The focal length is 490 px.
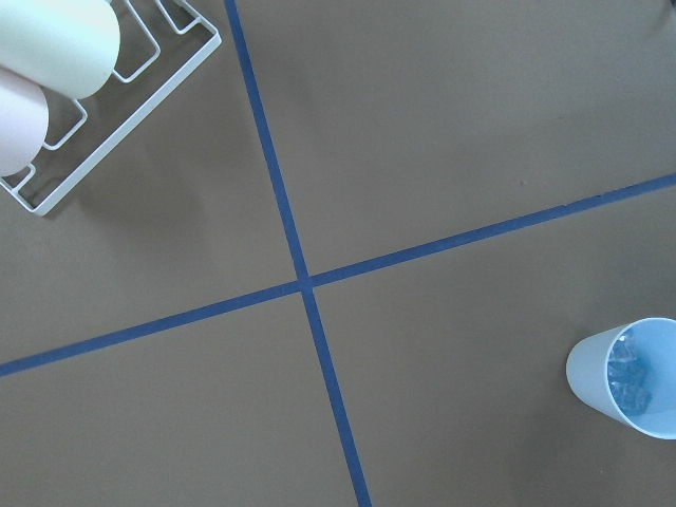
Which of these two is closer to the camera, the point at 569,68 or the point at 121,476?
the point at 121,476

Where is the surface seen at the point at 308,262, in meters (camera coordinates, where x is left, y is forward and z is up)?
(0.025, 0.418, -0.005)

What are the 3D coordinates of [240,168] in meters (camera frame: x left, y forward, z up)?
(0.087, 0.433, 0.077)

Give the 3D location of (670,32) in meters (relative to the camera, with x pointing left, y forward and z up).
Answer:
(-0.308, 0.452, 0.208)

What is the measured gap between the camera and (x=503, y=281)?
41.4cm

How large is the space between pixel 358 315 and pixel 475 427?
0.424 feet

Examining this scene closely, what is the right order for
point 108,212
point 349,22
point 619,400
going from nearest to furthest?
point 619,400
point 108,212
point 349,22

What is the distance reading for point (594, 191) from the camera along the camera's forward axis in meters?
0.426

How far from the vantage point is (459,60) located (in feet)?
1.473

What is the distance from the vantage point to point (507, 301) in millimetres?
411

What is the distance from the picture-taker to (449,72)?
17.60 inches

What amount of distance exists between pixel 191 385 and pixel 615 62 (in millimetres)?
470

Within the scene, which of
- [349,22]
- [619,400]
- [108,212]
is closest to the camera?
[619,400]

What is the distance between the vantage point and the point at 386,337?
1.336 ft

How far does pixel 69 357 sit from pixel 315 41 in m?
0.350

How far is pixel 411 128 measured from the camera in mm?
438

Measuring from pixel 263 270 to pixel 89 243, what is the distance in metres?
0.153

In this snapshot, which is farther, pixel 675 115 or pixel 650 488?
pixel 675 115

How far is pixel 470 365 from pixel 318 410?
0.129 meters

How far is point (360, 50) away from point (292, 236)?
185 mm

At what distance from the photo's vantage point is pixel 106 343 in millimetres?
408

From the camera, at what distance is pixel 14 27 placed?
0.973 ft

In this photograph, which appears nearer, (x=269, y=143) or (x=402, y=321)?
(x=402, y=321)
